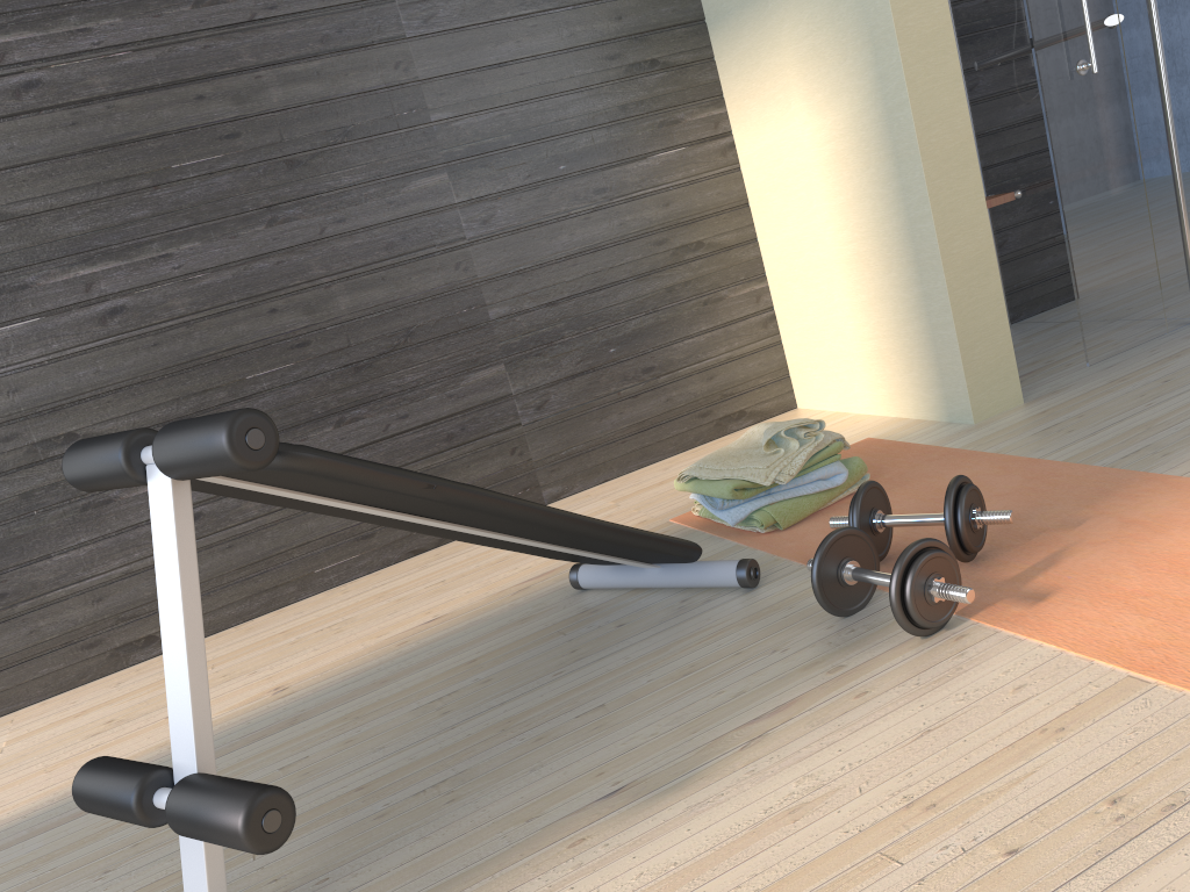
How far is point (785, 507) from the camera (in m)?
2.71
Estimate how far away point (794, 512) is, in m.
2.76
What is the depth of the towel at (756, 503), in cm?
275.8
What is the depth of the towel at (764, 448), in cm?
274.5
